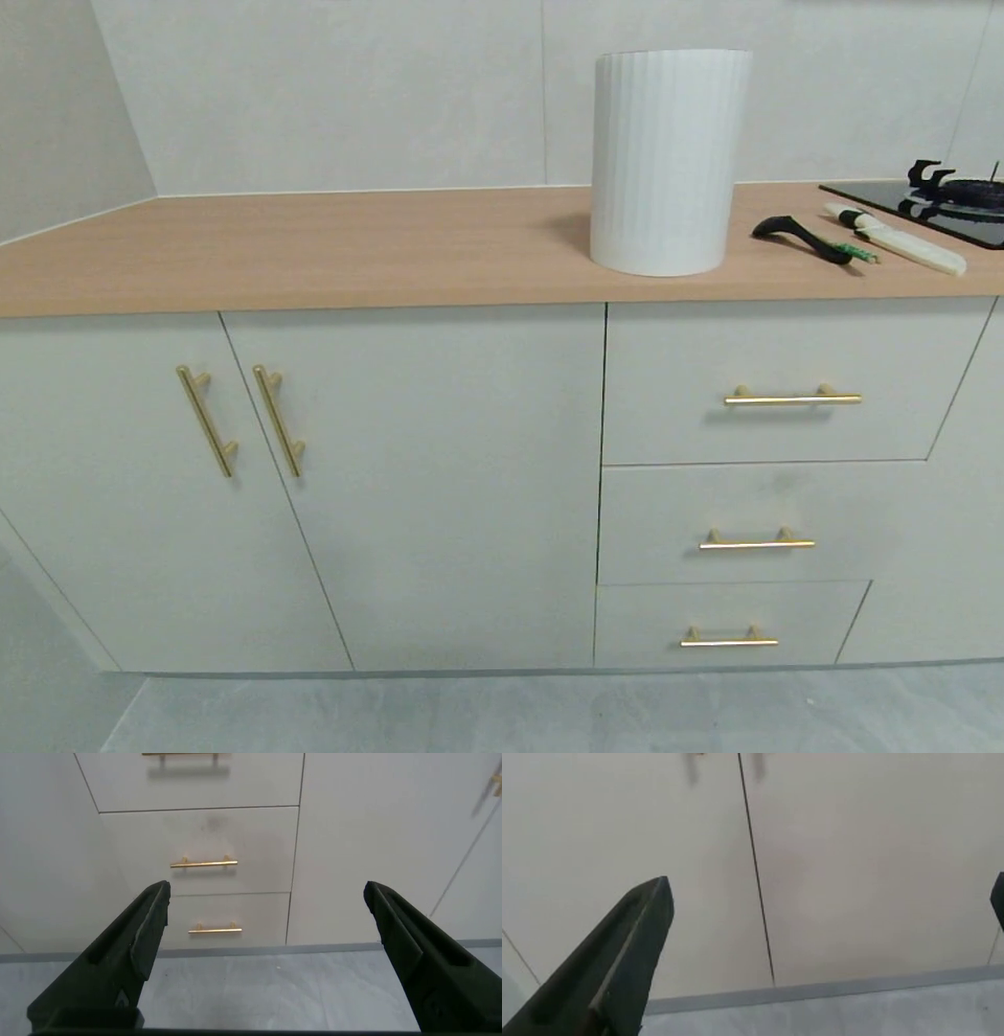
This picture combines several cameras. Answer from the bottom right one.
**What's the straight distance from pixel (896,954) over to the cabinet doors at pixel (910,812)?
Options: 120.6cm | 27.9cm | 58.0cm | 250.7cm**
27.9cm

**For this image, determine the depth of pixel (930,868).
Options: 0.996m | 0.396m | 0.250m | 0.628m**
0.628m

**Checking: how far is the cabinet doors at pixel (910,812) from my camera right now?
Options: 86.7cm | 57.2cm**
57.2cm

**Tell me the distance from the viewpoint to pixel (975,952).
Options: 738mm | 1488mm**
738mm

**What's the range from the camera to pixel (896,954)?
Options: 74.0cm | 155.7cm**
74.0cm

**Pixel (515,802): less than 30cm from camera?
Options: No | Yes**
No

